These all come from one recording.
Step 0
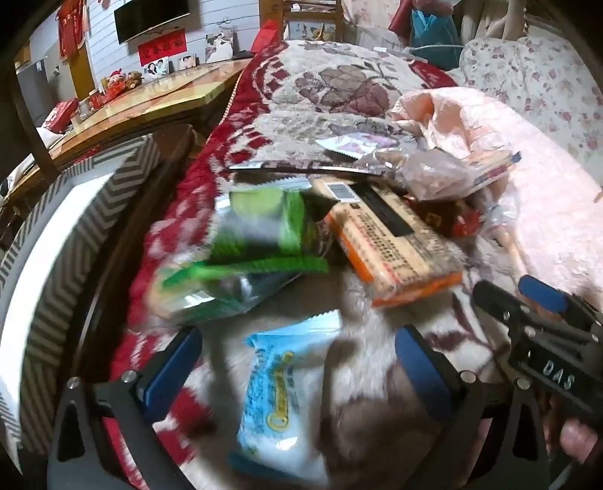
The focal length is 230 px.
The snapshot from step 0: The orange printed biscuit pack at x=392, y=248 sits 107mm from the camera.
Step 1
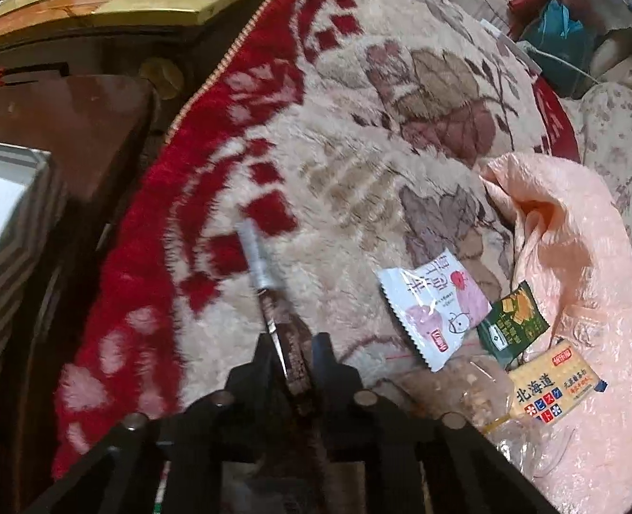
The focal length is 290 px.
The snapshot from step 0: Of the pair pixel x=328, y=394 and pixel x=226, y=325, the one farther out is pixel x=226, y=325.
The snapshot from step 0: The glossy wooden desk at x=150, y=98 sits 458mm from the camera.
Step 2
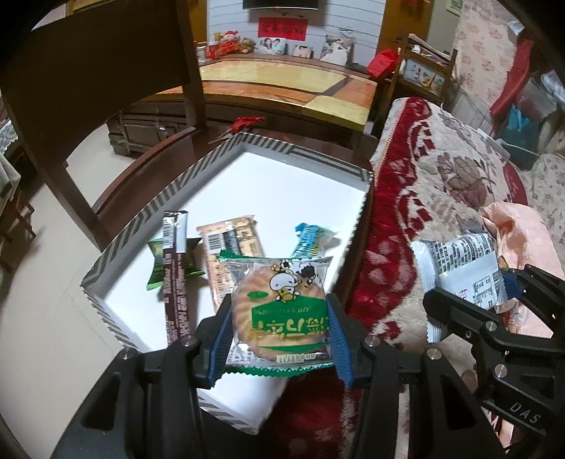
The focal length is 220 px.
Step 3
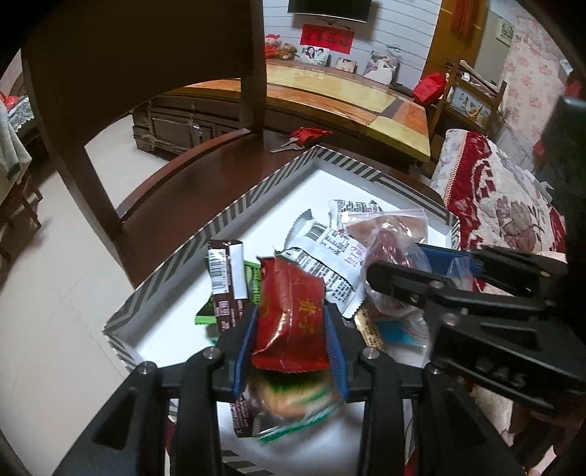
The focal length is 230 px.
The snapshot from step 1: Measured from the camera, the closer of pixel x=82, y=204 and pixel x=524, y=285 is pixel x=82, y=204.
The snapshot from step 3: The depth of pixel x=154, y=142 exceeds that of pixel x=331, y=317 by 831mm.
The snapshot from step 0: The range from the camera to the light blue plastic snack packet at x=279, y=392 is 87mm.
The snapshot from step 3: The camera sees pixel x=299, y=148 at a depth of 345mm.
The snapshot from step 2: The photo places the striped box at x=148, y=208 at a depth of 221mm.
